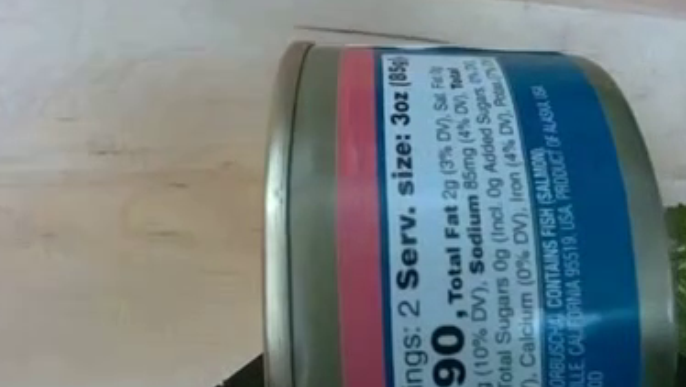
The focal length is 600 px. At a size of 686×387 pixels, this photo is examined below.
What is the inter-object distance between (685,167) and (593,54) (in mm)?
48

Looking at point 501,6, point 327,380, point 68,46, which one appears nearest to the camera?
point 327,380

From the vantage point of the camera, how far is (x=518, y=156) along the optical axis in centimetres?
6.6

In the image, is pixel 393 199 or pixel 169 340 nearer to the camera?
pixel 393 199

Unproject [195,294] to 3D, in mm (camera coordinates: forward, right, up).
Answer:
(140, -33, -23)

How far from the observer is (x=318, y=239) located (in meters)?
0.06

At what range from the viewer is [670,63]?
16.6cm

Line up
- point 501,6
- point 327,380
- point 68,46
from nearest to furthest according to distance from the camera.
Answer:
point 327,380
point 68,46
point 501,6

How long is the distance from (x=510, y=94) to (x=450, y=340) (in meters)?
0.03

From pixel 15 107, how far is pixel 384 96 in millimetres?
89

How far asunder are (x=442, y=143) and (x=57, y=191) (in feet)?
0.31

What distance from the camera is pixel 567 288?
61 millimetres

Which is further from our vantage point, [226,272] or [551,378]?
[226,272]

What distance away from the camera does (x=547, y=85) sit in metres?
0.07

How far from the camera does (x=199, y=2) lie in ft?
0.44

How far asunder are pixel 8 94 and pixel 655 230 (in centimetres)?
12.1

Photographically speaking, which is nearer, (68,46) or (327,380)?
(327,380)

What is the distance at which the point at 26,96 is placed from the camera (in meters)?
0.13

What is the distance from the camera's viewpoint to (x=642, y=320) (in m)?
0.06

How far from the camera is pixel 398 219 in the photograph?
62 millimetres

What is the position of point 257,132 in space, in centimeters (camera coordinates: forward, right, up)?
(13.9, -1.9, 1.3)

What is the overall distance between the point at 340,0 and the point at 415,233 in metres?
0.09

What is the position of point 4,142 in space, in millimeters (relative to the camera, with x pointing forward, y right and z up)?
(127, -67, 10)
